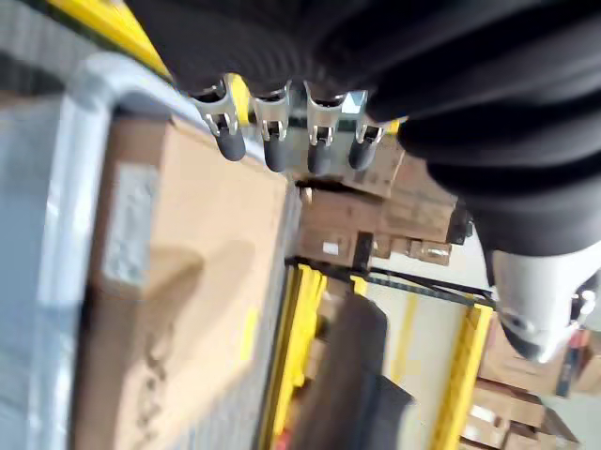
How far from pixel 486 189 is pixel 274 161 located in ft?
0.436

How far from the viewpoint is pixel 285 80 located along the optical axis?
0.077m

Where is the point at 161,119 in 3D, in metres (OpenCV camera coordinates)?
(-0.145, -0.124, 0.298)

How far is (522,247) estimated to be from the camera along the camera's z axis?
0.070 metres

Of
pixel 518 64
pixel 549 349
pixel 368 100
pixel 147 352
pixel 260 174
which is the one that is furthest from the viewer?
pixel 260 174

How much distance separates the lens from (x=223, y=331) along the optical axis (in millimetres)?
460

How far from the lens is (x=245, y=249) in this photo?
0.476 m

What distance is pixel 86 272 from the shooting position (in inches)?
11.85

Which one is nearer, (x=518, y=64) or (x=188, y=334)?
(x=518, y=64)

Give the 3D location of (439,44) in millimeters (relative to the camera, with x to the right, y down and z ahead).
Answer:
(23, -34, 50)

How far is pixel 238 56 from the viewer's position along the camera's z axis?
0.071 meters

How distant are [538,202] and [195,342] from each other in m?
0.417

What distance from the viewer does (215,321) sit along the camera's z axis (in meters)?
0.434

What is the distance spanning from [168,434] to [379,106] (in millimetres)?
471

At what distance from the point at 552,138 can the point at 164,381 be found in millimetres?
415

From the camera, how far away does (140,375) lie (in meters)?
0.321

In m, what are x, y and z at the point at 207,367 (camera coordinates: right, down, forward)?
(-0.148, 0.187, 0.441)

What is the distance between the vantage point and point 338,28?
0.175 feet

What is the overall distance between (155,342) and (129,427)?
91 mm

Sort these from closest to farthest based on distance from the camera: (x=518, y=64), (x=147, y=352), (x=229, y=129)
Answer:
(x=518, y=64), (x=229, y=129), (x=147, y=352)

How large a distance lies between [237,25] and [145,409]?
399 mm

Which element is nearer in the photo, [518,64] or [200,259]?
[518,64]
